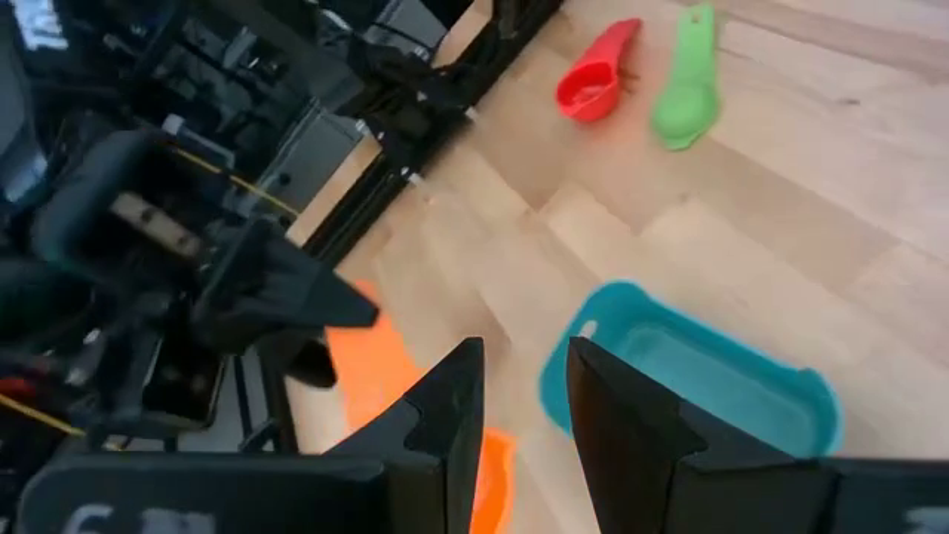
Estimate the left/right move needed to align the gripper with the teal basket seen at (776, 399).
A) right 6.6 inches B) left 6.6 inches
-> A
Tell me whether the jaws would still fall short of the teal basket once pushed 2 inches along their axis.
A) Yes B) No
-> A
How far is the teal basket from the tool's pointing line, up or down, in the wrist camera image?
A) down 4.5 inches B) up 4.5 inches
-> A
